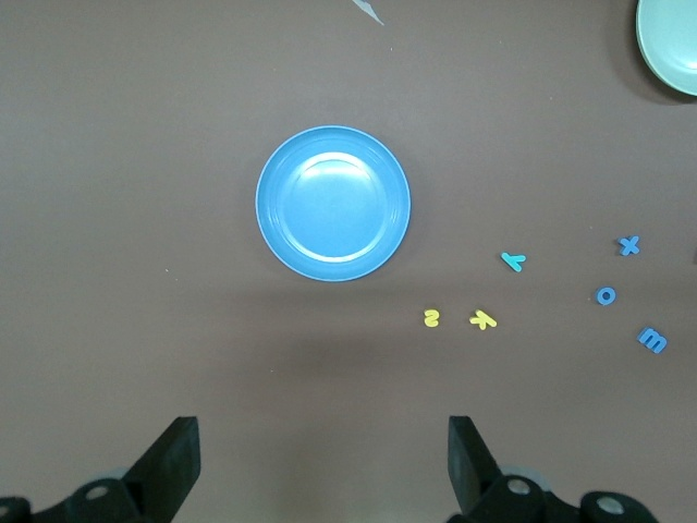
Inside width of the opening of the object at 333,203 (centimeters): 18.5 centimetres
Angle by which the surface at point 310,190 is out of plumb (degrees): 89 degrees
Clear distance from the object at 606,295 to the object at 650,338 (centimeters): 6.3 centimetres
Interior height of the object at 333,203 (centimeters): 1.7 centimetres
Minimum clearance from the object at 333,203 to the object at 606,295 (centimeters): 28.2 centimetres
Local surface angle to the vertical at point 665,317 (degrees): 90 degrees
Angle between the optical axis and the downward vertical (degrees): 9 degrees
